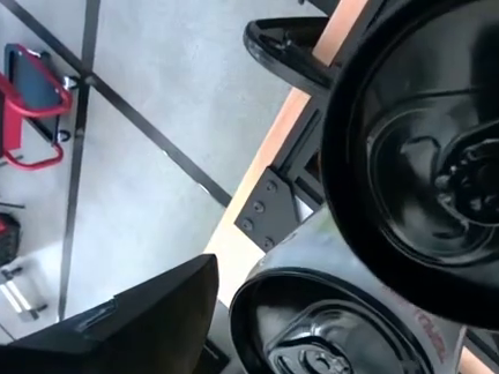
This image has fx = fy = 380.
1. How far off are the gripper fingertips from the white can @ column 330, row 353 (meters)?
0.024 meters
